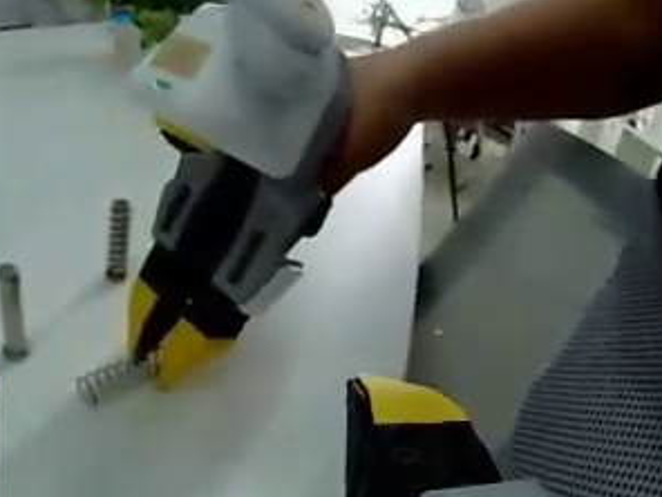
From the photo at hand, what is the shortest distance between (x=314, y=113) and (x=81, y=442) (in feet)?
0.592

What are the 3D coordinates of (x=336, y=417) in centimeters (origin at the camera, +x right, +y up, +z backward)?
(0.8, -9.4, -25.5)

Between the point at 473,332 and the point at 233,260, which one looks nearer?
the point at 233,260

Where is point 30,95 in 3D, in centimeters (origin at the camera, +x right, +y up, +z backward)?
(-45.0, 22.7, -58.5)

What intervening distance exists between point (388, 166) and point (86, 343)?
49.5 cm

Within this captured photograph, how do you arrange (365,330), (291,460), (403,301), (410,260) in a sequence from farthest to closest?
(410,260) > (403,301) > (365,330) > (291,460)

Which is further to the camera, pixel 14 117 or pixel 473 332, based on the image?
pixel 14 117

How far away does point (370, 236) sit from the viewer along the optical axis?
459 millimetres

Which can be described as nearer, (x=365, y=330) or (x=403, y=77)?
(x=403, y=77)

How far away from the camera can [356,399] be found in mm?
110

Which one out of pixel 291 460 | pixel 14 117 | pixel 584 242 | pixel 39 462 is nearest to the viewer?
pixel 39 462

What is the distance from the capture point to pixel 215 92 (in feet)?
0.498

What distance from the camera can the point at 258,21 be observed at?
14.0 centimetres

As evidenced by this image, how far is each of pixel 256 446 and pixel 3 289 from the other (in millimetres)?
148

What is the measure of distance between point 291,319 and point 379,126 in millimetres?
149

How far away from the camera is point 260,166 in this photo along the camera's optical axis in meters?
0.174

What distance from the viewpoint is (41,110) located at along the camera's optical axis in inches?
21.27

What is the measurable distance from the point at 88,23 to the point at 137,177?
1.316m

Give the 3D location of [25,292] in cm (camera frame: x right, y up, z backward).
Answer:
(-18.9, -3.5, -25.6)

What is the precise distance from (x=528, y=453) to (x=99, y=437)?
0.681 ft

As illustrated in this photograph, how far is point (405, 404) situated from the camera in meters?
0.106

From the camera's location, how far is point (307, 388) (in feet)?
0.884

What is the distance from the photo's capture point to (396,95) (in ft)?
0.759
